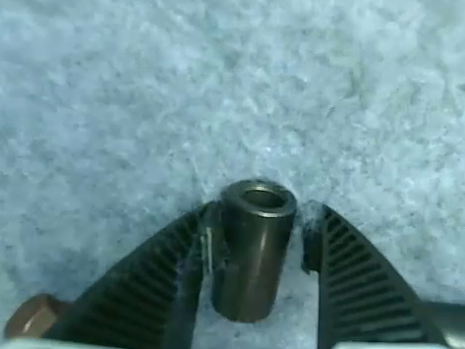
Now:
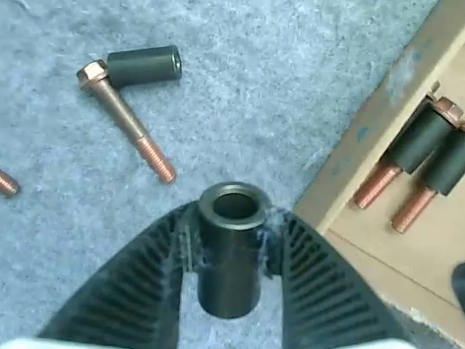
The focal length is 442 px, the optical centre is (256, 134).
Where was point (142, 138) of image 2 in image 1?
out of view
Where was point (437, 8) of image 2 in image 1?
out of view
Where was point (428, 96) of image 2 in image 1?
out of view
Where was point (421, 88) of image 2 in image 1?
out of view
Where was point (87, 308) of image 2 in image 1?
on the gripper
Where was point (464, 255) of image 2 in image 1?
out of view
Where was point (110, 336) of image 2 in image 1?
on the gripper
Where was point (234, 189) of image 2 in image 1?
moved
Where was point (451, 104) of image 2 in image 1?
out of view
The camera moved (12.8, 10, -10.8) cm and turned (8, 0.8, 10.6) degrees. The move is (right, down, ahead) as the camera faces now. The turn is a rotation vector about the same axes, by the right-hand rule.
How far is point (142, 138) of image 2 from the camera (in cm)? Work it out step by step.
Same point in image 1: out of view, so can't triangulate
Estimated depth ≈ 23.7 cm
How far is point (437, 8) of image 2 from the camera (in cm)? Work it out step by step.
Same point in image 1: out of view, so can't triangulate
Estimated depth ≈ 23.0 cm
